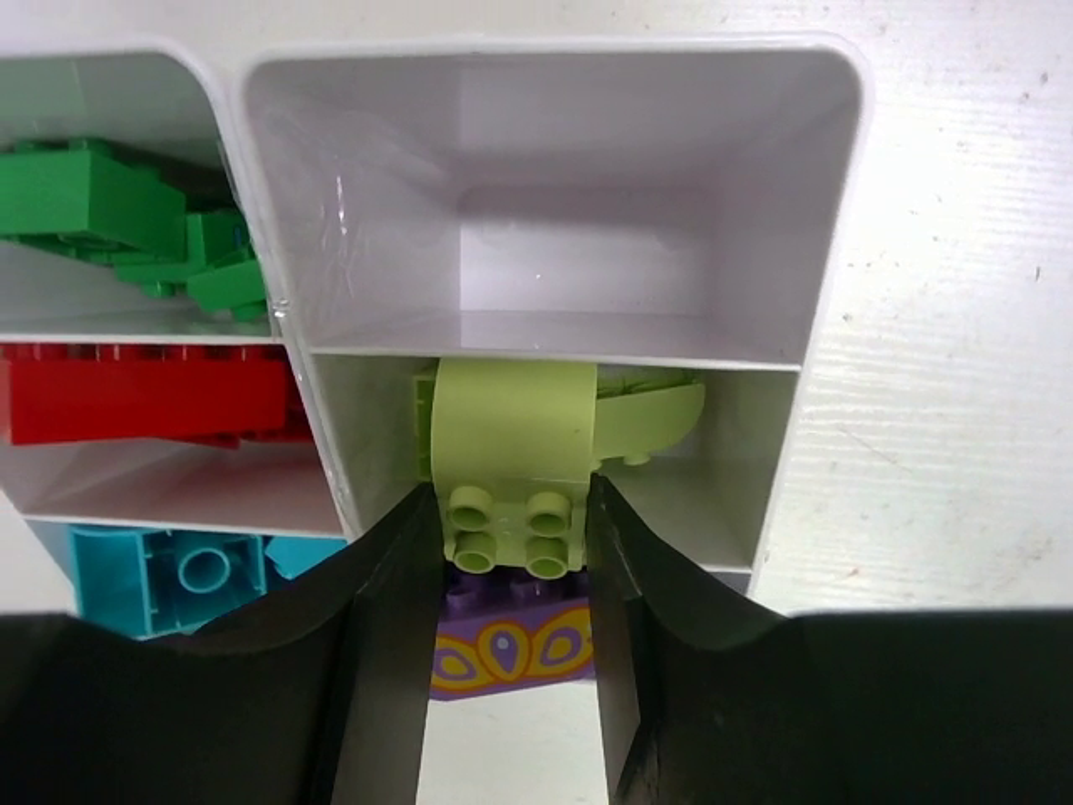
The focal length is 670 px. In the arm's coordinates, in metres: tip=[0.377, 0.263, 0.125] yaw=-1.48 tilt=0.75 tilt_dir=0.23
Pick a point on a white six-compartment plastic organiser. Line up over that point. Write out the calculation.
White six-compartment plastic organiser: pixel (609, 202)
Going straight down, the gripper lands at: (516, 493)
Error right in the image ≈ 0.017 m
Error up in the image ≈ 0.077 m
Image right, in the arm's axes = (cos(yaw), sin(yaw)) = (cos(-1.48), sin(-1.48)) = (0.091, -0.996)
Image up, in the arm's axes = (-sin(yaw), cos(yaw)) = (0.996, 0.091)
Move = error right · image right + error up · image up = 0.017 · (0.091, -0.996) + 0.077 · (0.996, 0.091) = (0.078, -0.010) m
New position = tip + move = (0.377, 0.263) + (0.078, -0.010) = (0.455, 0.253) m
Length of the move = √(0.078² + (-0.010)²) = 0.079 m
Lined up to begin with (within 0.02 m)? 0.079 ≥ 0.02, so no
